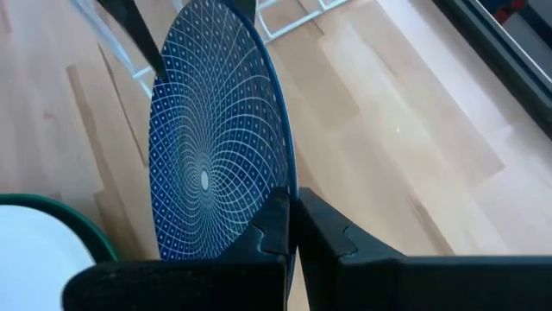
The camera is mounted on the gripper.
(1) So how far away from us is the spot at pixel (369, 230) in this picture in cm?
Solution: 24.8 cm
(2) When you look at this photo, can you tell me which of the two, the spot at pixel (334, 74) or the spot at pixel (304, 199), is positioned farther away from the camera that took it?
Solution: the spot at pixel (334, 74)
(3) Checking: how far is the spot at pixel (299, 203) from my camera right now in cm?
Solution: 9.1 cm
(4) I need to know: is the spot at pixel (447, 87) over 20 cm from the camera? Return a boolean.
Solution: true
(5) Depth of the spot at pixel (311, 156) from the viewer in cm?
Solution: 27.0 cm
